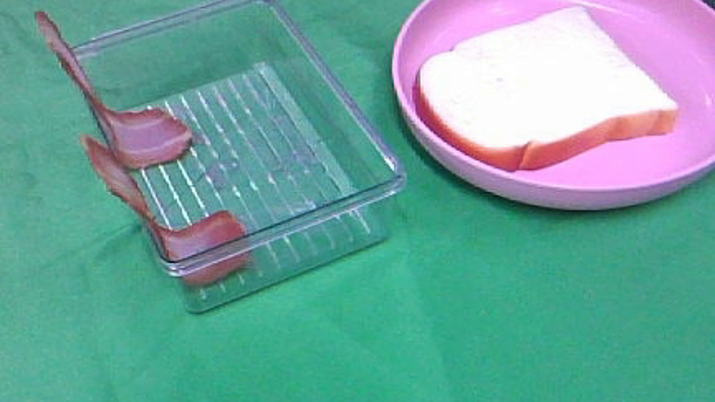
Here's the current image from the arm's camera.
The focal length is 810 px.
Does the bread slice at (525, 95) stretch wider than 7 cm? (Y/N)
Y

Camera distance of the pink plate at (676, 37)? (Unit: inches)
20.6 in

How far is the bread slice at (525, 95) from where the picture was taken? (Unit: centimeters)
47.6 cm

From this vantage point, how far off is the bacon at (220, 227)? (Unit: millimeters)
455 mm

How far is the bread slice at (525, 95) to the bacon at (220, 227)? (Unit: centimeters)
19.3 cm

